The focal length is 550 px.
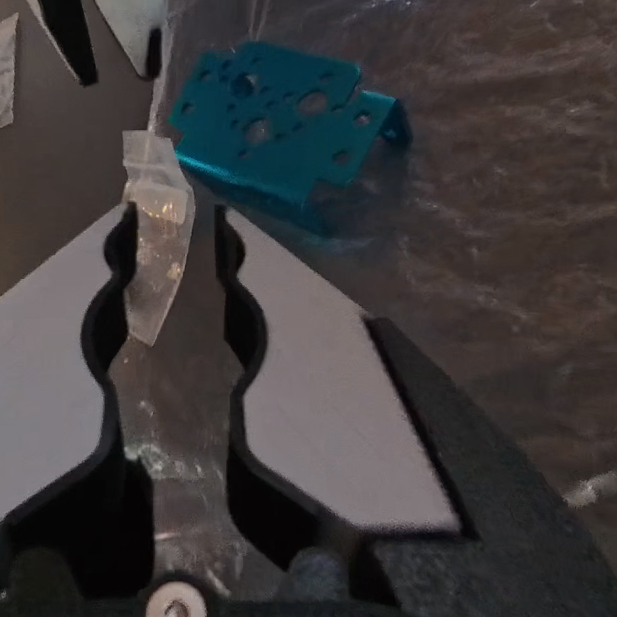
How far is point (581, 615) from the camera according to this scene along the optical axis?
0.217 ft

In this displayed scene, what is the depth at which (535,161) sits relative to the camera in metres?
0.139

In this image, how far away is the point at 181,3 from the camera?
0.601ft

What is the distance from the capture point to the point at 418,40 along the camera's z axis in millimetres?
153

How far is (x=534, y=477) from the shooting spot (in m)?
0.079

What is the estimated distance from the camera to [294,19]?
0.167 meters

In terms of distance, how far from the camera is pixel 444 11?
0.499ft

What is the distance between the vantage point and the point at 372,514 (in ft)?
0.230
